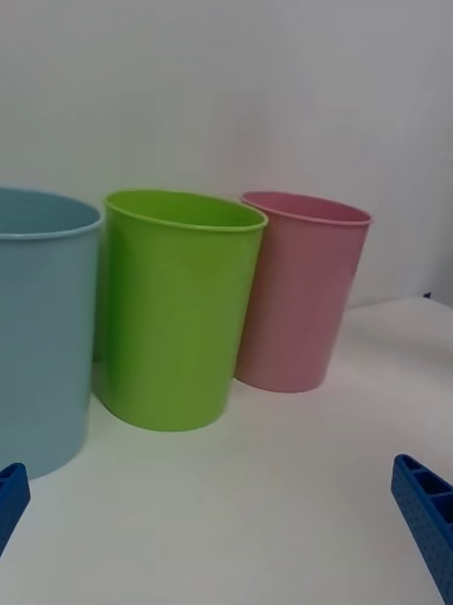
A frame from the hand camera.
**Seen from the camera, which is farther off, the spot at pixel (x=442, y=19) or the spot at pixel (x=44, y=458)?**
the spot at pixel (x=442, y=19)

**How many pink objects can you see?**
I can see one pink object.

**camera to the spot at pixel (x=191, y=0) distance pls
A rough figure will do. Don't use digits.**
twenty-two inches

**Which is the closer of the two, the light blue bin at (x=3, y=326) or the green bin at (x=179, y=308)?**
the light blue bin

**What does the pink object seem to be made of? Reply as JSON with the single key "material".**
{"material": "plastic"}

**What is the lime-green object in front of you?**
A round, open-topped bin

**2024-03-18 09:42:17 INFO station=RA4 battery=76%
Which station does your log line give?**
The log line gives the station as RA4.

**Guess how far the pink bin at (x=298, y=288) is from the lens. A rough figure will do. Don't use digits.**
twenty-two inches

